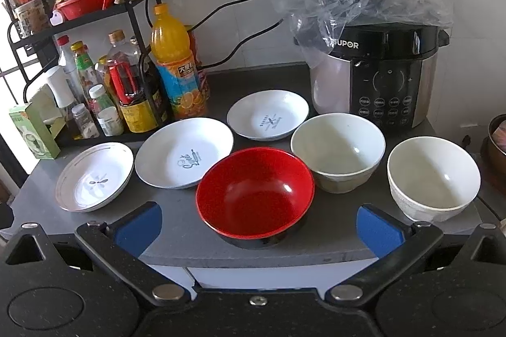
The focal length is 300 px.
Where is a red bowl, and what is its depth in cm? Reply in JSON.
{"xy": [255, 194], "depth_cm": 48.2}
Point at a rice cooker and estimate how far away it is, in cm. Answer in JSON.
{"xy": [384, 79], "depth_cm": 46.2}
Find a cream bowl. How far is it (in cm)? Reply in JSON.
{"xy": [338, 151], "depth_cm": 53.6}
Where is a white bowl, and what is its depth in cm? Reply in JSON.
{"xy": [434, 177], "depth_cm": 44.8}
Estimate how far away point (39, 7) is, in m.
0.610
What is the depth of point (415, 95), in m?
0.483
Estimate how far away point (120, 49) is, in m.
0.594
